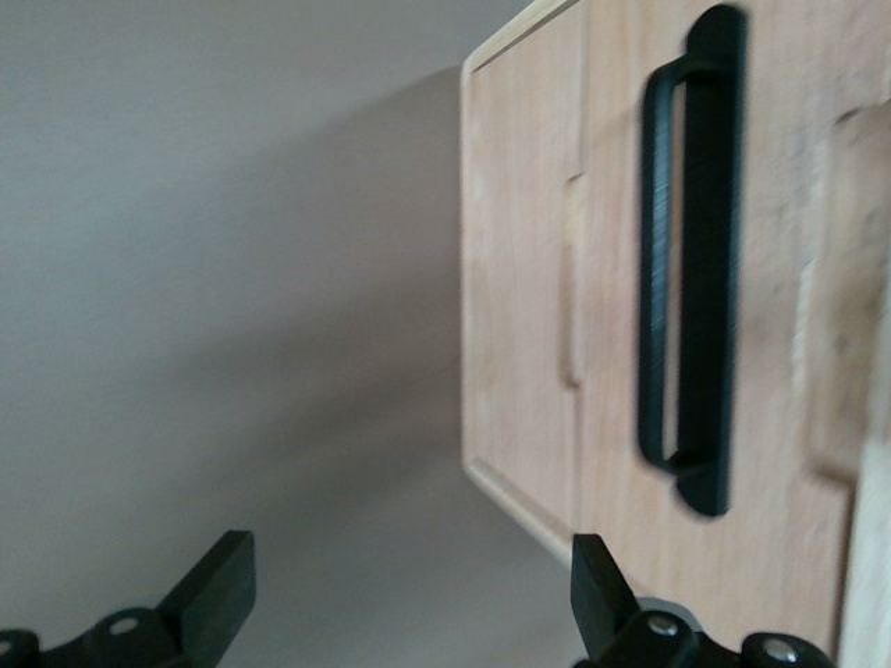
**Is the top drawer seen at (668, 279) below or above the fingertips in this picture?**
The top drawer seen at (668, 279) appears above the fingertips in the picture.

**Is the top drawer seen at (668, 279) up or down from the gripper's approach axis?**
You'd move up.

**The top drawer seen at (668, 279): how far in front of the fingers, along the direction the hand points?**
Around 0.073 m forward.

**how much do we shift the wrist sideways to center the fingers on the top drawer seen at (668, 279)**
That's 0.104 m right.

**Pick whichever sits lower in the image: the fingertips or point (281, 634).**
In the image, point (281, 634) appears lower than the fingertips.

